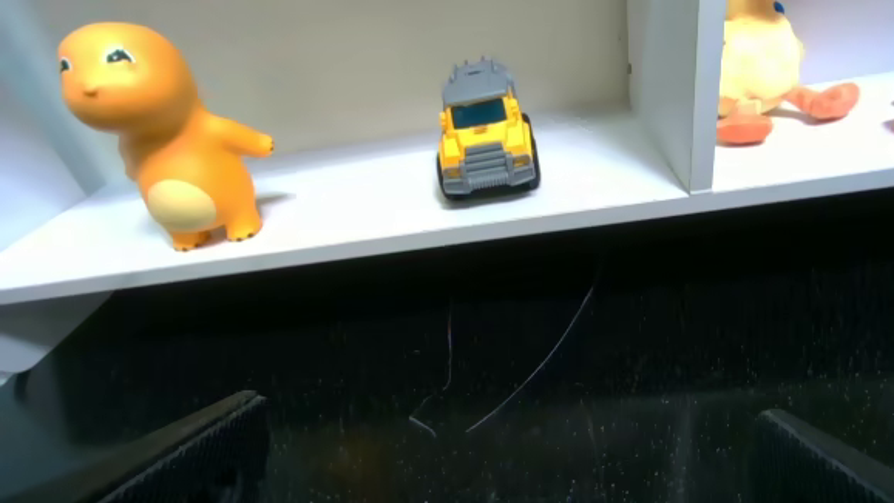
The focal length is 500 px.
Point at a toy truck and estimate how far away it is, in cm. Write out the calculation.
Position in the image: (488, 155)
Edges: (442, 132), (529, 122)
Apparent size = sqrt((529 - 442)^2 + (132 - 122)^2) = 88 px
Physical size ≈ 5.5 cm
Depth = focal length * physical size / apparent size = 500 * 5.5 / 88 = 31.2 cm
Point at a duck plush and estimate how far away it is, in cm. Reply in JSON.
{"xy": [763, 47], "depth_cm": 32.2}
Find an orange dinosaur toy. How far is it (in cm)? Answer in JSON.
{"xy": [128, 82], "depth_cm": 26.9}
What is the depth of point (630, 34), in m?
0.39
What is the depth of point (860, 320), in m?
0.30
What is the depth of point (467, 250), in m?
0.45
